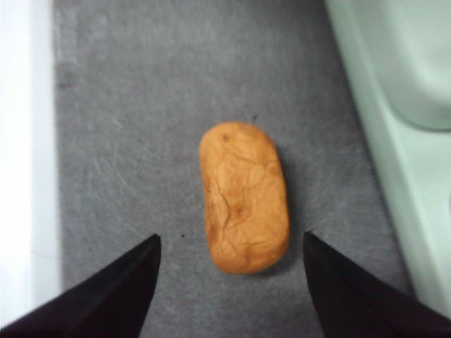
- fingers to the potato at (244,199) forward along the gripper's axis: 5 cm
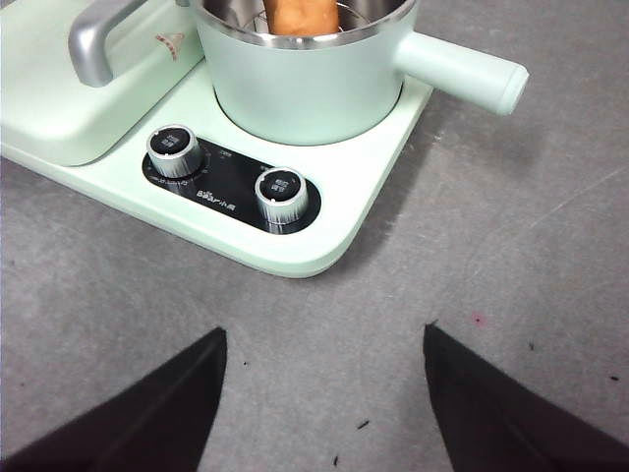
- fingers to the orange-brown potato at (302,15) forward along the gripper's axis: 22 cm
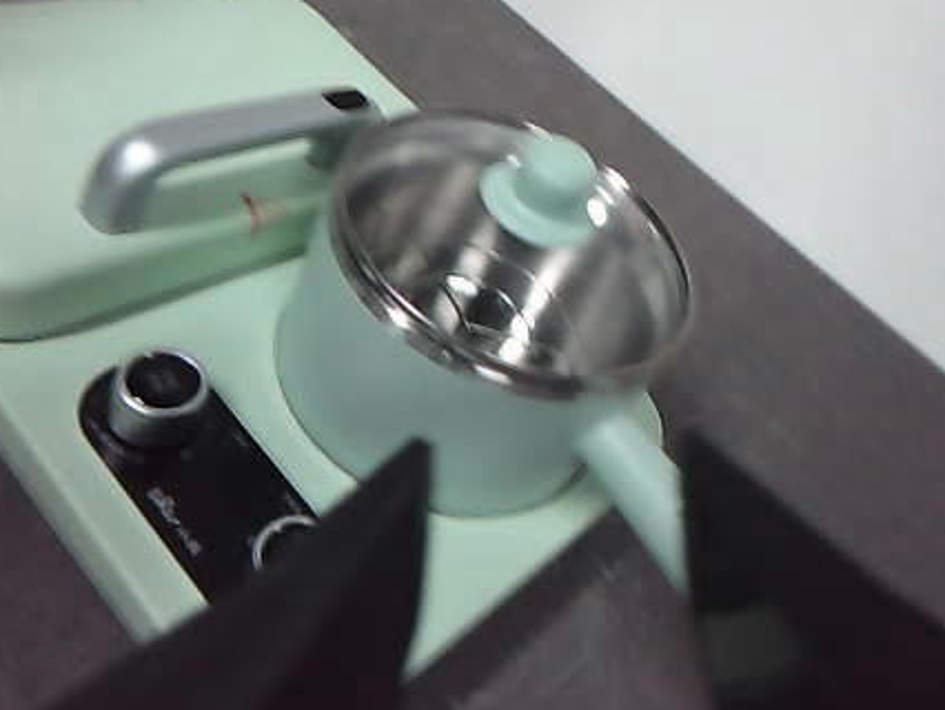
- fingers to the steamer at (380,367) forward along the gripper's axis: 22 cm
